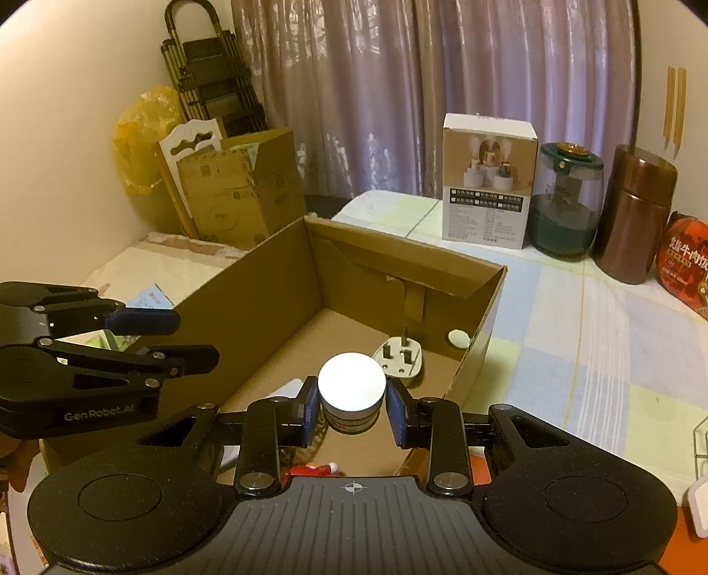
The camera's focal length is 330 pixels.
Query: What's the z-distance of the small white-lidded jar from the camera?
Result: Its depth is about 0.125 meters.
